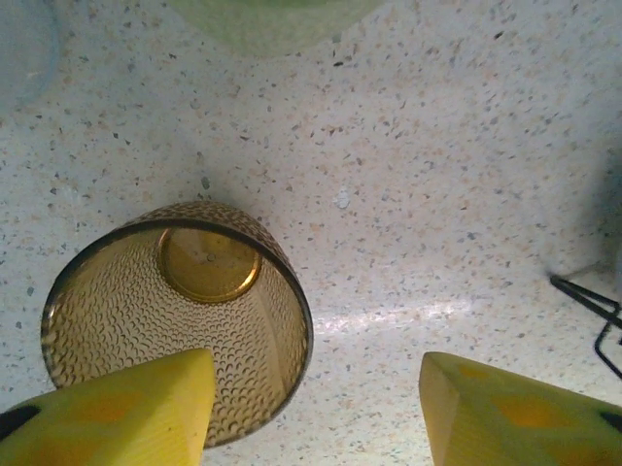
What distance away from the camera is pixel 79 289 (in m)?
0.107

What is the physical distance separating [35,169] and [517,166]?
0.735 feet

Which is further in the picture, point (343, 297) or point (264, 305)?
point (343, 297)

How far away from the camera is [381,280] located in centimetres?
19.7

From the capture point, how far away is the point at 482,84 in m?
0.176

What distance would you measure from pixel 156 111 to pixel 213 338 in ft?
0.325

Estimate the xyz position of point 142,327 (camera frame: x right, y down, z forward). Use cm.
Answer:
(-6.4, 3.6, 14.3)

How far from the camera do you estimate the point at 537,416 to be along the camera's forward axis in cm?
6.5

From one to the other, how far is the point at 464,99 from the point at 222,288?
0.146 metres

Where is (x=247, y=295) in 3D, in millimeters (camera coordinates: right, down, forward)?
(-30, 30, 181)

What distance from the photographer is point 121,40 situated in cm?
15.0

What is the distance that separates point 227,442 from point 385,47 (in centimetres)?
16.4

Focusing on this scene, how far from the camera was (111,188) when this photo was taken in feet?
0.543

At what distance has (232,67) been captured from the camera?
0.522 ft

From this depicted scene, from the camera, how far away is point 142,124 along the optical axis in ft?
0.525

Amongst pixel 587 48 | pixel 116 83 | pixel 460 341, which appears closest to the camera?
pixel 116 83

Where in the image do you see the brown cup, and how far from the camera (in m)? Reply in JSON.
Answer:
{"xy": [175, 301], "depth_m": 0.171}

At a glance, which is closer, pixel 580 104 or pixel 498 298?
pixel 580 104
